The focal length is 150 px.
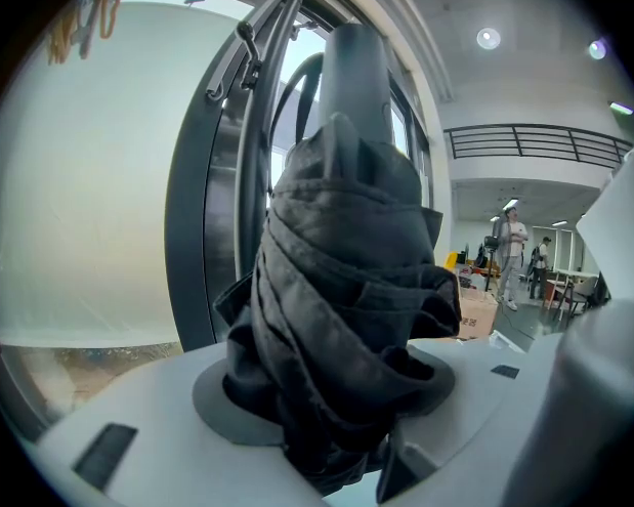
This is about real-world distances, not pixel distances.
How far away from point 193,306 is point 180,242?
0.438 ft

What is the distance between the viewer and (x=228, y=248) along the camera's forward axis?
1.140 feet

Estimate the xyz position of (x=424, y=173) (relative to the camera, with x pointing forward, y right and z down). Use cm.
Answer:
(181.5, 153.9, -116.5)

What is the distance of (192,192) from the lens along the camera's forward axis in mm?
248

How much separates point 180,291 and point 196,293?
0.033m

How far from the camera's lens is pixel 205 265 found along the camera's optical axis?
0.980 ft

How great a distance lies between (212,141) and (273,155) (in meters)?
0.179

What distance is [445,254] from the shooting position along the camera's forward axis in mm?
1782

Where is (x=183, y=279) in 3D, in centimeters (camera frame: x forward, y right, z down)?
(24.9, -26.1, 4.9)

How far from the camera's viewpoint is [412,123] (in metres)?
1.194

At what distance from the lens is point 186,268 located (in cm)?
25.4

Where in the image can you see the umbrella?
[341, 301]

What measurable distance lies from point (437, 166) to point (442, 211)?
0.687 metres

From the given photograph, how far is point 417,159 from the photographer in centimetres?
121.4

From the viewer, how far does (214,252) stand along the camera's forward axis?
32.2 centimetres
